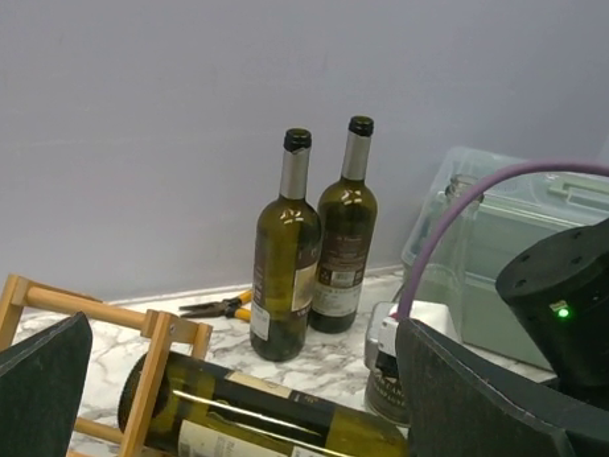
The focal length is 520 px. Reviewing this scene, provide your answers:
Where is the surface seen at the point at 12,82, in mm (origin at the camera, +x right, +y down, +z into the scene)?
(-320, -160, 554)

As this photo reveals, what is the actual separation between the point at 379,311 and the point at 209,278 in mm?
502

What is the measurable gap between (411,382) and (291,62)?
586 millimetres

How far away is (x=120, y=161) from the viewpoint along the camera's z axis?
0.642 m

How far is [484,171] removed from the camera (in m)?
0.732

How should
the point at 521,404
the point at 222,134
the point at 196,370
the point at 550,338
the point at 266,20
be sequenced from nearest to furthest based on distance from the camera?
the point at 521,404
the point at 550,338
the point at 196,370
the point at 266,20
the point at 222,134

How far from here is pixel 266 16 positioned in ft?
2.051

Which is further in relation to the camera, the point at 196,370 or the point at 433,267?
the point at 433,267

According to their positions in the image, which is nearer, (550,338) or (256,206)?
(550,338)

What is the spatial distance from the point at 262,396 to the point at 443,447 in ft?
0.871

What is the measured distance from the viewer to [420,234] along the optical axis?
70.0 centimetres

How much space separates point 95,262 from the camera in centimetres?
69.4

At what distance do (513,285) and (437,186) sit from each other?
0.419 meters

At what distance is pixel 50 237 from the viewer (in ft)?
2.145

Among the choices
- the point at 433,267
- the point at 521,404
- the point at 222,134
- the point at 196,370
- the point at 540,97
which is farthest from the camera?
the point at 540,97

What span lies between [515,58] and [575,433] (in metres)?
0.814

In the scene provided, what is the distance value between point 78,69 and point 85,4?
0.223ft

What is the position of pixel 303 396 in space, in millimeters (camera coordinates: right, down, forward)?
(-1, 122, 367)

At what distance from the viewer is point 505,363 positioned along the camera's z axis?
0.698 meters

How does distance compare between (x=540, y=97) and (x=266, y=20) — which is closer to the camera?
(x=266, y=20)

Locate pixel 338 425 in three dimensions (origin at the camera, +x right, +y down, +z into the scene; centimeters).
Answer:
(2.4, 13.7, 35.2)

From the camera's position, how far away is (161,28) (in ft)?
1.927

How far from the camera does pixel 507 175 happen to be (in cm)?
29.1
